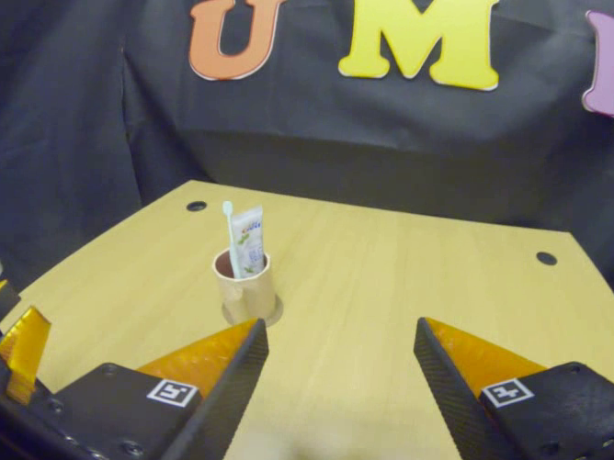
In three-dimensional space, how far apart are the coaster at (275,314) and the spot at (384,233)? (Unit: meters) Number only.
0.306
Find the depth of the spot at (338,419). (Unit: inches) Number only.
10.3
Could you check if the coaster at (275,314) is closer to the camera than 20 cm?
No.
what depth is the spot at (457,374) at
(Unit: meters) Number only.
0.086
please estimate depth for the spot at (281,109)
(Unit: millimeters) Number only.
587
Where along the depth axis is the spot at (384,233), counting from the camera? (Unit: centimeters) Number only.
59.5
